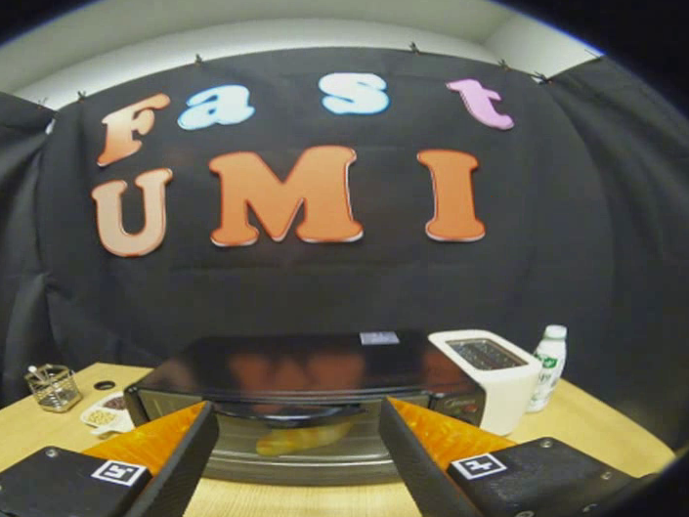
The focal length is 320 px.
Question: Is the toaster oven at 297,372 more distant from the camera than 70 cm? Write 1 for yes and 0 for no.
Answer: 0

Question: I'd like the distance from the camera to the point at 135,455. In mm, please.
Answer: 70 mm

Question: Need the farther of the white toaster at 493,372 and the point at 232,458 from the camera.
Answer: the white toaster at 493,372

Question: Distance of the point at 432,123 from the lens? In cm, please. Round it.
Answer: 76 cm

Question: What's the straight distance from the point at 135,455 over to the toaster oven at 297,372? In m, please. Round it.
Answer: 0.25 m

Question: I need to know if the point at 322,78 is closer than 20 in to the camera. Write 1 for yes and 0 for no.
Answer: 0

